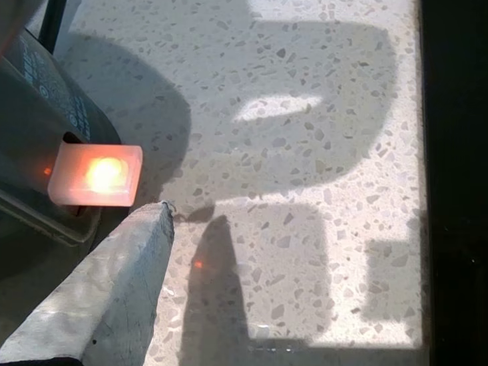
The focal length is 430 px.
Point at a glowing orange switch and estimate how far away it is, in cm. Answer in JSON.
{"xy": [94, 180], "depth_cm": 11.7}
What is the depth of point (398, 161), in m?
0.160
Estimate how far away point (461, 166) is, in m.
0.154
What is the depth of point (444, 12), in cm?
18.2
